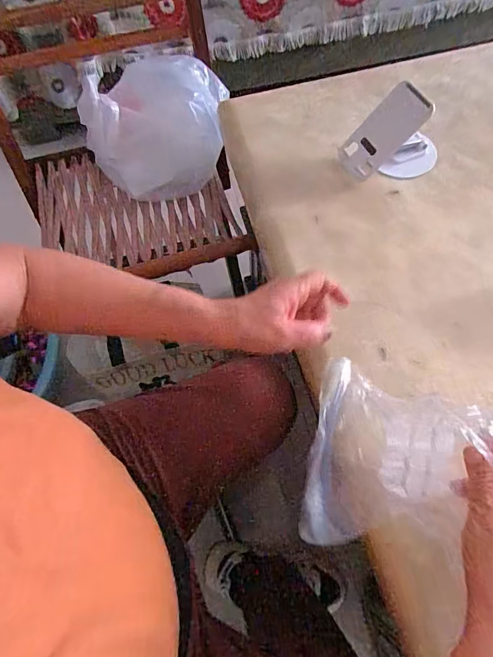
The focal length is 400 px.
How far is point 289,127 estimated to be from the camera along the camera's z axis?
581 mm

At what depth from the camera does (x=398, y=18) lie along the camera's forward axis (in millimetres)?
1110

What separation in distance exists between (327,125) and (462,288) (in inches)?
11.78

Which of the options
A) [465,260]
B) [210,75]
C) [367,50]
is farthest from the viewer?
[367,50]

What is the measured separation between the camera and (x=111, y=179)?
0.685 metres

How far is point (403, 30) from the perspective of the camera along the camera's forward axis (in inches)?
45.10

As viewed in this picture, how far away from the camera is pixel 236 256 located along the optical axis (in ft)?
2.145

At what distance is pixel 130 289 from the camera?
36.0 centimetres

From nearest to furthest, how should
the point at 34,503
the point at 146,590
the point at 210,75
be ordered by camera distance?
the point at 34,503
the point at 146,590
the point at 210,75

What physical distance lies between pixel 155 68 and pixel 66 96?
52.7cm

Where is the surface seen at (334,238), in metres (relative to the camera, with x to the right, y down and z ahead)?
(0.112, -0.117, 0.511)

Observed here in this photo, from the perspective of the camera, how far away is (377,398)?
0.404 m

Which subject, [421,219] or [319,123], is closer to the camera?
[421,219]

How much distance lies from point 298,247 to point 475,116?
1.225ft

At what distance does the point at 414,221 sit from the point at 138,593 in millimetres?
491

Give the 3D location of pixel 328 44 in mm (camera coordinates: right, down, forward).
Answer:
(250, -871, 1163)

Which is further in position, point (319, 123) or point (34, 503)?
point (319, 123)

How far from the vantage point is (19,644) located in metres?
0.220

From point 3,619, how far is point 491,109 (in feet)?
2.654

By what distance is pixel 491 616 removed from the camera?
0.856ft

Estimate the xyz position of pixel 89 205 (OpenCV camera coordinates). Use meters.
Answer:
(-0.282, -0.222, 0.689)

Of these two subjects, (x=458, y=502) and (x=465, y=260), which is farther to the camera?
(x=465, y=260)

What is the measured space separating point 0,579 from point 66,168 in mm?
656
